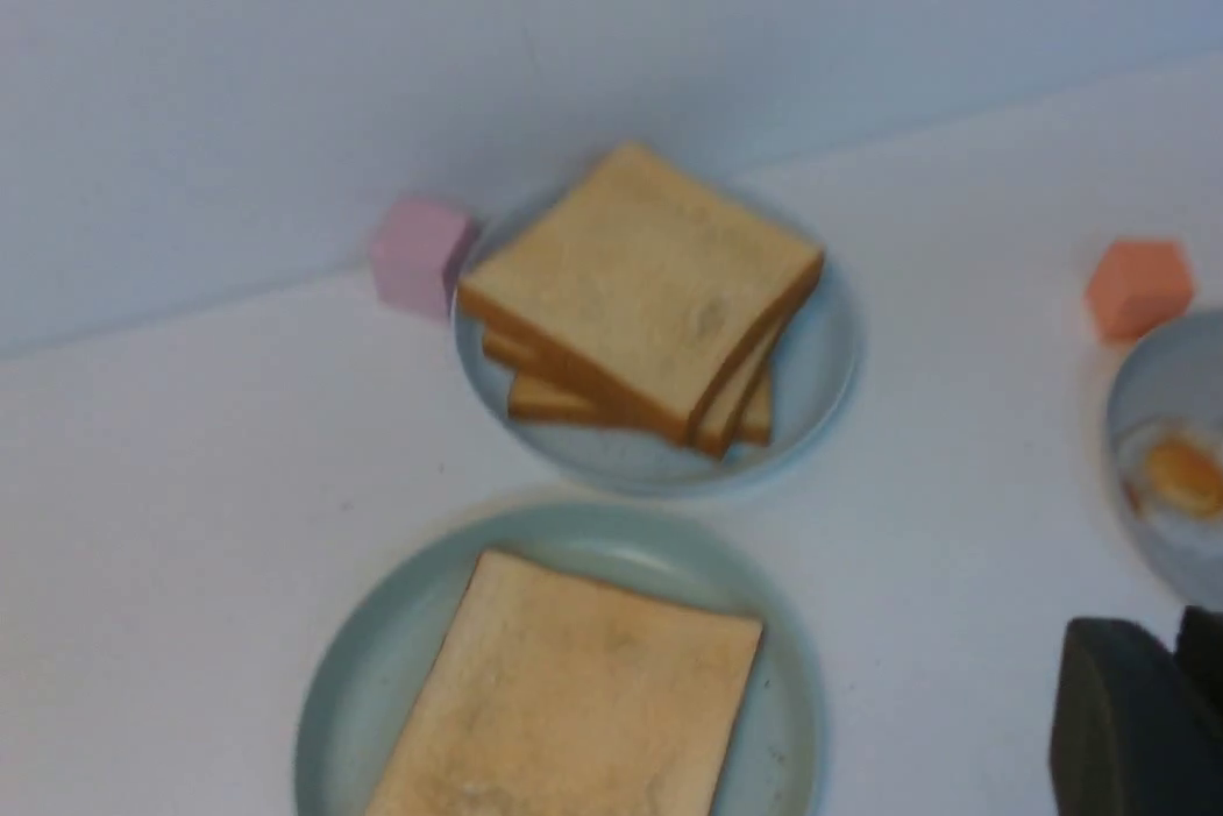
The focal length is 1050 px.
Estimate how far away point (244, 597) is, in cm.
41.1
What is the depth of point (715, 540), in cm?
43.7
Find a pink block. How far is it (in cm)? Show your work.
Pixel: (426, 231)
Endpoints: (400, 308), (436, 201)
Size in pixels = √((436 - 400)² + (308 - 201)²) = 113 px
Real size ≈ 5.2 cm
Depth = focal length · real size / size in pixels = 1050 · 5.2 / 113 = 48.3 cm
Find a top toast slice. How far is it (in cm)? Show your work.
Pixel: (648, 281)
Endpoints: (554, 207), (740, 362)
Size in pixels = √((740 - 554)² + (362 - 207)²) = 242 px
Real size ≈ 10.9 cm
Depth = focal length · real size / size in pixels = 1050 · 10.9 / 242 = 47.3 cm
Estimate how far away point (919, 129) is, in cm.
60.8
